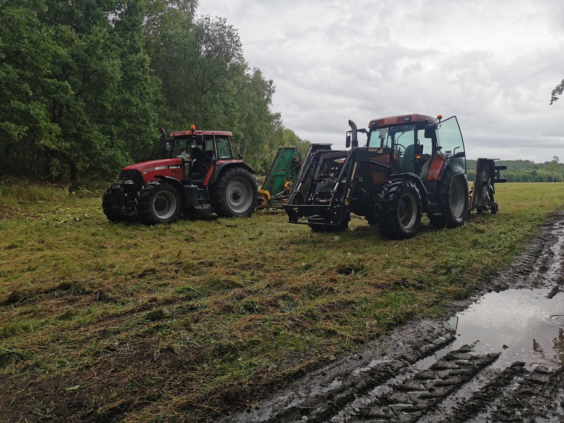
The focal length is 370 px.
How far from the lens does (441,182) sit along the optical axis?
8.52 meters

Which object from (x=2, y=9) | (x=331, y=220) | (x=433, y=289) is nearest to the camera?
(x=433, y=289)

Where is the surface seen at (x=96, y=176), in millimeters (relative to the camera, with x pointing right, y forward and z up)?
(-9173, 18266, 1721)

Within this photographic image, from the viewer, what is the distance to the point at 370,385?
245cm

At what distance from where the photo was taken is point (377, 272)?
190 inches

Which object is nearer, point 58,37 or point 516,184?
point 58,37

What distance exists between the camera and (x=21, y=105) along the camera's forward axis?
12.9 meters

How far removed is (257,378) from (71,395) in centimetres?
116

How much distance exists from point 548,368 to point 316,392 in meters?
1.72

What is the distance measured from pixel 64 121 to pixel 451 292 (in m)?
17.6

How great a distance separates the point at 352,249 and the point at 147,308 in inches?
143

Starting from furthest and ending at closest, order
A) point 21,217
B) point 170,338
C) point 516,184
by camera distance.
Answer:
point 516,184 → point 21,217 → point 170,338

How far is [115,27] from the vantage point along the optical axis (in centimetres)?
1841

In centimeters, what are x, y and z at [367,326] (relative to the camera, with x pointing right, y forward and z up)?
(77, 331, -103)

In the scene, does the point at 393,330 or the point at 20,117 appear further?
the point at 20,117

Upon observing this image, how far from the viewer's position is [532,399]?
2.28 m

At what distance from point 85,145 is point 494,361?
1798cm

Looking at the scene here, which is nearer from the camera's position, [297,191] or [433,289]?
[433,289]

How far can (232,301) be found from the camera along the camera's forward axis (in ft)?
12.5

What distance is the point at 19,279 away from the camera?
15.0 feet

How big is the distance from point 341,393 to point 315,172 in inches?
219

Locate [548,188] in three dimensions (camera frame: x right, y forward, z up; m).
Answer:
(22.99, 31.81, 2.01)

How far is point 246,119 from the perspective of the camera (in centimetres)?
3481
